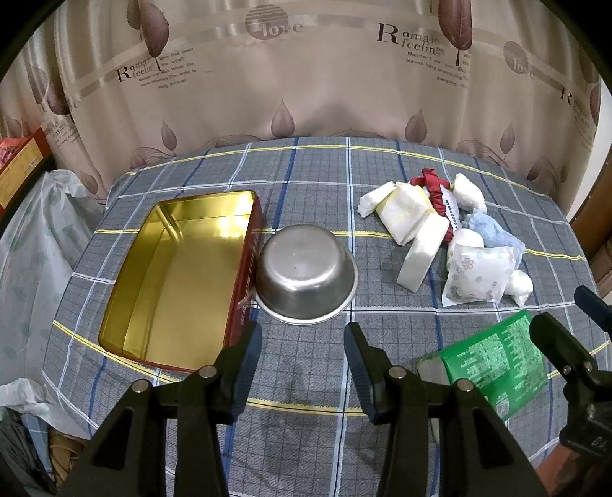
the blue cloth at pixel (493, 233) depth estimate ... 25.2 centimeters
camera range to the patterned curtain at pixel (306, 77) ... 33.4 centimeters
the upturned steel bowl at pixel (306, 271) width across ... 11.7 centimeters
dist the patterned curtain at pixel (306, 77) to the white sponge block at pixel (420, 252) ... 37.3 centimeters
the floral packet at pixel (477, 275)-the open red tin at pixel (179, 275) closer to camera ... the floral packet
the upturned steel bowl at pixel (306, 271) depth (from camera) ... 23.3 centimeters
